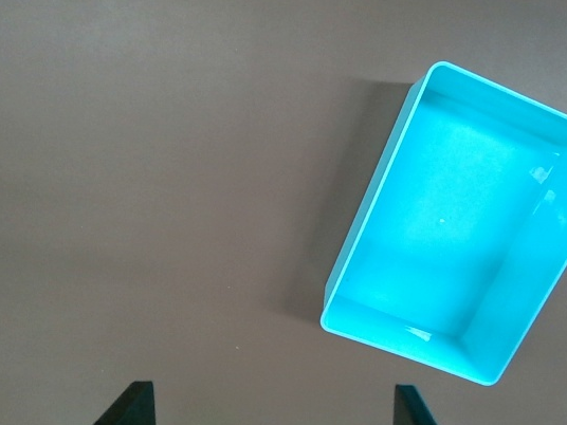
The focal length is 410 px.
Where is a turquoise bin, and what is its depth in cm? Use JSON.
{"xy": [491, 184], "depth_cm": 53.8}
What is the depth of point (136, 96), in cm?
50.9
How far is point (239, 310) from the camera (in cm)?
59.0
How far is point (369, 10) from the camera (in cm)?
48.4
